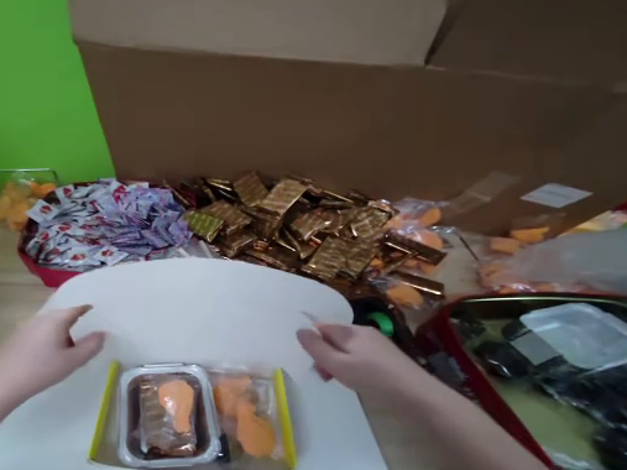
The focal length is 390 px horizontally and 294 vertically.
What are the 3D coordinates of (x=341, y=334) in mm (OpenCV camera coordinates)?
(22, 110, 336)

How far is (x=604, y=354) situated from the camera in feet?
2.028

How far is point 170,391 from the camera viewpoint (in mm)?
369

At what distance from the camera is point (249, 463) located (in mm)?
350

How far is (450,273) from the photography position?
30.45 inches

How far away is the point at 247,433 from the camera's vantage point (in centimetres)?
36.1

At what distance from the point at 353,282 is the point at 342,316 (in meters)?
0.340

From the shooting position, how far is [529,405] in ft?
1.870

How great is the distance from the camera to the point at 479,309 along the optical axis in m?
1.307

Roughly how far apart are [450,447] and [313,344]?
0.127 metres

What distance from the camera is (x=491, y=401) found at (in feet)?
1.536

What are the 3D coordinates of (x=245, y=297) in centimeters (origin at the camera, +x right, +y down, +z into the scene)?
(-7.2, 8.9, 41.9)

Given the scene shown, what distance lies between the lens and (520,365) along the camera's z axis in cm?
59.6

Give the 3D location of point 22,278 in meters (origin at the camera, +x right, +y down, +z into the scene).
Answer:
(-0.500, 0.092, 0.568)

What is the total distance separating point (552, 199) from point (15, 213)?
90.2 cm
